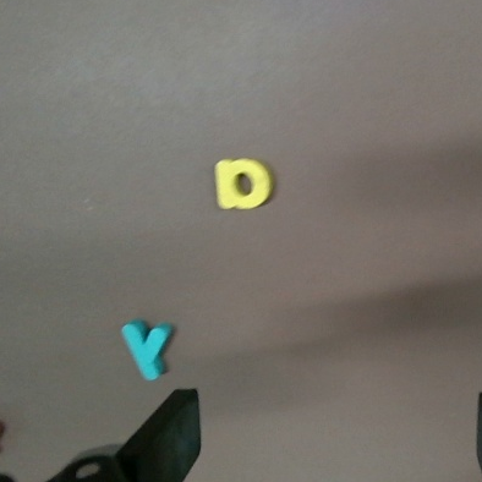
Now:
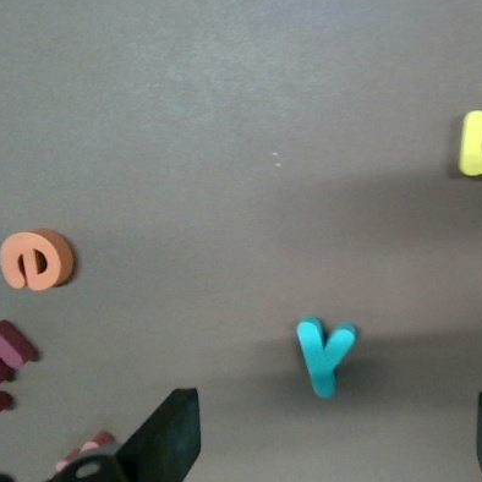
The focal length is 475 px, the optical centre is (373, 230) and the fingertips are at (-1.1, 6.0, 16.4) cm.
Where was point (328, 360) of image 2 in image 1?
[148, 352]
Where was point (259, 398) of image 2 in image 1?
[102, 383]
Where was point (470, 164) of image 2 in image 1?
[225, 200]
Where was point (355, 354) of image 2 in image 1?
[172, 345]
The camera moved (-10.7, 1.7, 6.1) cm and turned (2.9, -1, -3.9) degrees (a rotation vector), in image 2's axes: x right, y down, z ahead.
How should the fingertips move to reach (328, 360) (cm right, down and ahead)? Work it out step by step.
Match in image 1: (148, 352)
Lens distortion: small
Without the rotation = (148, 352) rotated by (-2.9, 1, 3.9) degrees = (146, 361)
Parallax in x = 146 − 328 = -182 px
Pixels from centre = 146 − 373 = -227 px
Depth = (focal length × move right − pixels from centre × move ahead) ÷ parallax = (475 × (-10.7) − (-227) × 6.1) ÷ (-182) = (-5082.5 − (-1384.7)) ÷ (-182) = -3697.8 ÷ (-182) = 20.3 cm
Right of the camera = (x − centre x) × depth ÷ focal length = (328 − 373) × 20.3 ÷ 475 = -1.9 cm
Down from the camera = (y − centre y) × depth ÷ focal length = (360 − 230) × 20.3 ÷ 475 = 5.6 cm
From the fingertips = (right, down, depth) − fingertips = (-1.9, 5.6, 20.3) − (-1.1, 6.0, 16.4) = (-0.8, -0.4, 3.9) cm
Is that point where the fingertips would close? no
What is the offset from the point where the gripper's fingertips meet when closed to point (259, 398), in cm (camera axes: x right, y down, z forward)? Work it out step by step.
Match in image 1: (102, 383)
Lens distortion: small
Without the rotation = (102, 383) rotated by (-2.9, 1, 3.9) degrees = (98, 389)
Parallax in x = 98 − 259 = -161 px
Pixels from centre = 98 − 373 = -275 px
Depth = (focal length × move right − pixels from centre × move ahead) ÷ parallax = (475 × (-10.7) − (-275) × 6.1) ÷ (-161) = (-5082.5 − (-1677.5)) ÷ (-161) = -3405 ÷ (-161) = 21.1 cm
Right of the camera = (x − centre x) × depth ÷ focal length = (259 − 373) × 21.1 ÷ 475 = -5.1 cm
Down from the camera = (y − centre y) × depth ÷ focal length = (398 − 230) × 21.1 ÷ 475 = 7.5 cm
From the fingertips = (right, down, depth) − fingertips = (-5.1, 7.5, 21.1) − (-1.1, 6.0, 16.4) = (-4.0, 1.5, 4.7) cm
Is that point where the fingertips would close? no
